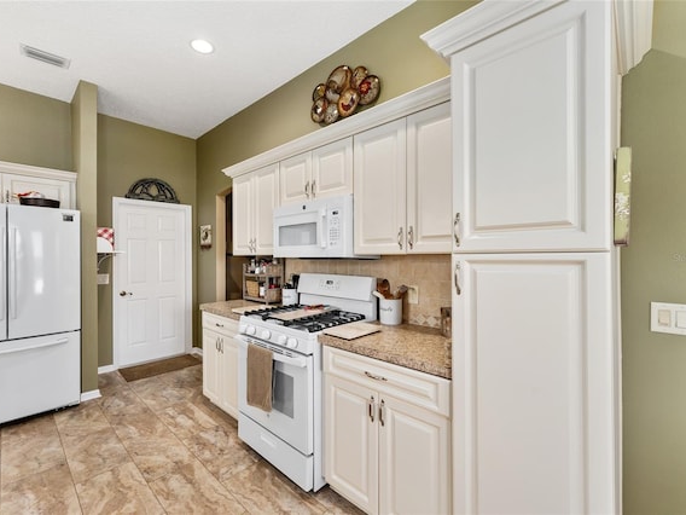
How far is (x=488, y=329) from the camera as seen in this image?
128 centimetres

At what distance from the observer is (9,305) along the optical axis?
2644mm

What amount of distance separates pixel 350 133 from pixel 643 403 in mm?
2021

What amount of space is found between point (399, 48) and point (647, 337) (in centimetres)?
219

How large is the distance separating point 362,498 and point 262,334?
1.06 m

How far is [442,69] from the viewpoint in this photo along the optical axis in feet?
7.18

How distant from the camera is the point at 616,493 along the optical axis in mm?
1219

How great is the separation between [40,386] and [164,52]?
3003 millimetres

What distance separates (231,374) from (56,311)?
5.53ft

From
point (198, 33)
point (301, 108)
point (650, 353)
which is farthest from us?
point (301, 108)

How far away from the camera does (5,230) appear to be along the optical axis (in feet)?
8.62

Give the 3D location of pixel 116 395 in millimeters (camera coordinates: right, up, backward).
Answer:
(-2262, -1379, -3303)

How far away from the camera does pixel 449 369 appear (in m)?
1.41

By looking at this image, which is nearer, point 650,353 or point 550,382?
point 550,382

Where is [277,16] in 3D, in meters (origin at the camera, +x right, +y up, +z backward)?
(-0.46, 1.68, -2.36)

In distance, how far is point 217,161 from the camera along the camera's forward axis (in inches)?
169

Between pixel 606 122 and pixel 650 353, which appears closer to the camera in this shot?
pixel 606 122

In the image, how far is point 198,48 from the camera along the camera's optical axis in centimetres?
267

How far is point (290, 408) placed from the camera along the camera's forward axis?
2.05 meters

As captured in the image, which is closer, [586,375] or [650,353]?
[586,375]

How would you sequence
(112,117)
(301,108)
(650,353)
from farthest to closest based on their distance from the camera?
(112,117) > (301,108) > (650,353)

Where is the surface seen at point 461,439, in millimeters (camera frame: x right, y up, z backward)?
(460, -706, -1342)

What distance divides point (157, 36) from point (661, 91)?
3.08 metres
